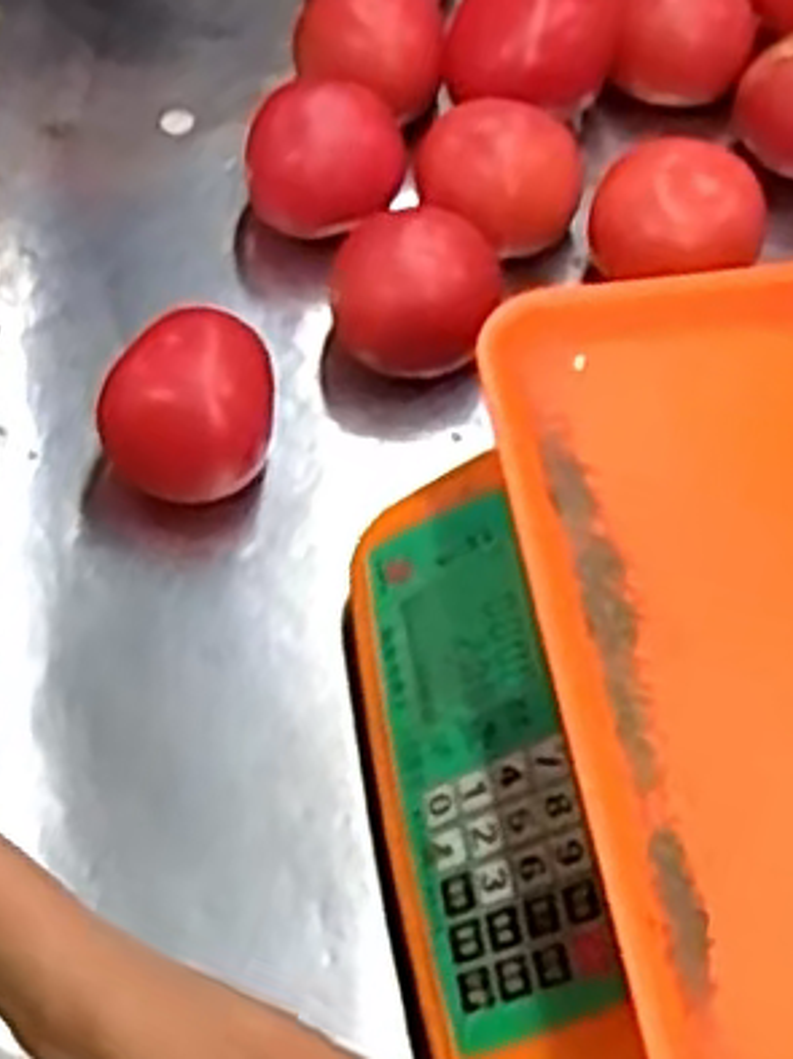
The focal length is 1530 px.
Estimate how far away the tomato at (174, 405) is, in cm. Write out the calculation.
Edges: (185, 306), (185, 506)
True size ≈ 8.5 cm
Size in the image = 506 - 306 = 200 px
Depth = focal length · true size / size in the image = 1530 · 8.5 / 200 = 65.0 cm
